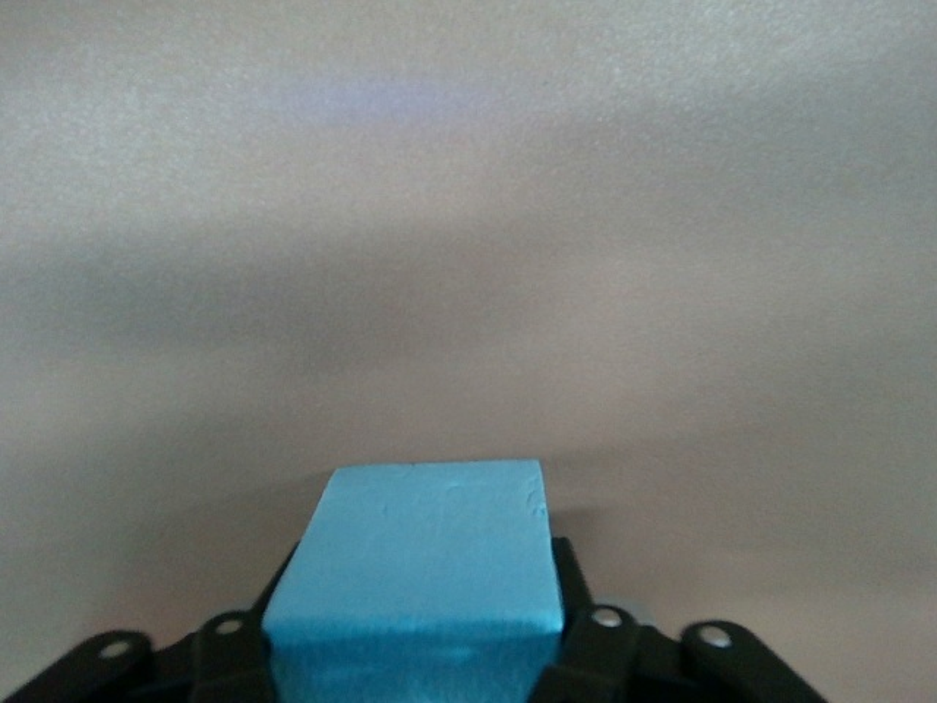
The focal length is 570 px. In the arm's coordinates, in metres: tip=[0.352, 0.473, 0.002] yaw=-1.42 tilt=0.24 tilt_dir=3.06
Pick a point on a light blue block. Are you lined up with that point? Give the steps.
Light blue block: at (417, 549)
Going straight down, the gripper lands at: (437, 540)
Gap right in the picture ≈ 0.000 m
Gap up in the picture ≈ 0.026 m
Picture right, in the arm's axes = (cos(yaw), sin(yaw)) = (cos(-1.42), sin(-1.42)) = (0.150, -0.989)
Picture up, in the arm's axes = (-sin(yaw), cos(yaw)) = (0.989, 0.150)
Move = gap right × picture right + gap up × picture up = 0.000 × (0.150, -0.989) + 0.026 × (0.989, 0.150) = (0.026, 0.004) m
New position = tip + move = (0.352, 0.473) + (0.026, 0.004) = (0.378, 0.477) m
Distance to move = √(0.026² + 0.004²) = 0.026 m
Lined up (within 0.02 m)? 0.026 ≥ 0.02, so no
